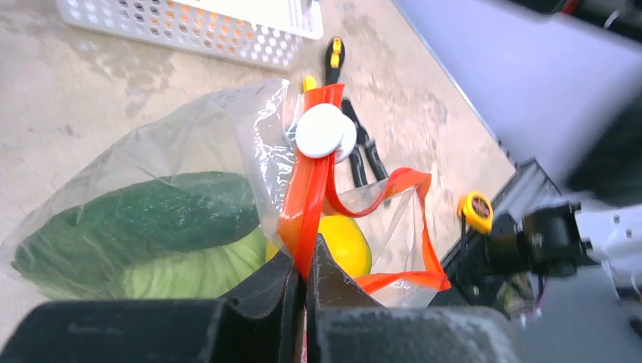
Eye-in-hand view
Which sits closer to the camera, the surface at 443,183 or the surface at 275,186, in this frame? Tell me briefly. It's the surface at 275,186.
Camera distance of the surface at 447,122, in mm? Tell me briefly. It's about 614 mm away.
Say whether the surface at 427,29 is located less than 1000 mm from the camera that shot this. yes
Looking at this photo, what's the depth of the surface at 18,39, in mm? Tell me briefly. Looks like 332 mm.
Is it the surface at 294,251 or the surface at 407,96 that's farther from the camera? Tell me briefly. The surface at 407,96 is farther.
